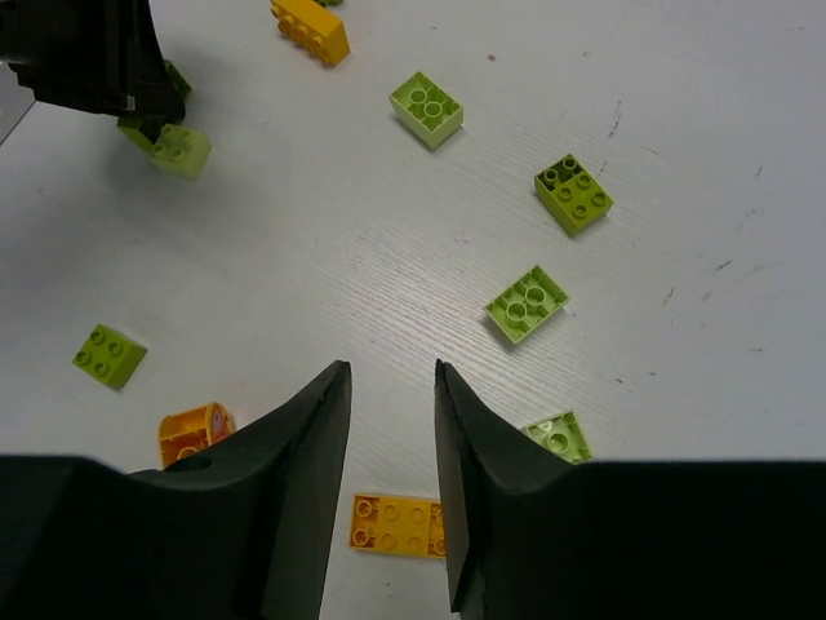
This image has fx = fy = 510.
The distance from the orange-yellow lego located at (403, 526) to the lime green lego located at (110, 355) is 22.7 centimeters.
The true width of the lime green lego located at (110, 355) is 3.7 centimeters.
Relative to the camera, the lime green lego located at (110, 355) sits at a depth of 34.2 centimeters.
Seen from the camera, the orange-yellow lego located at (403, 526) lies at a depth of 29.9 centimeters.
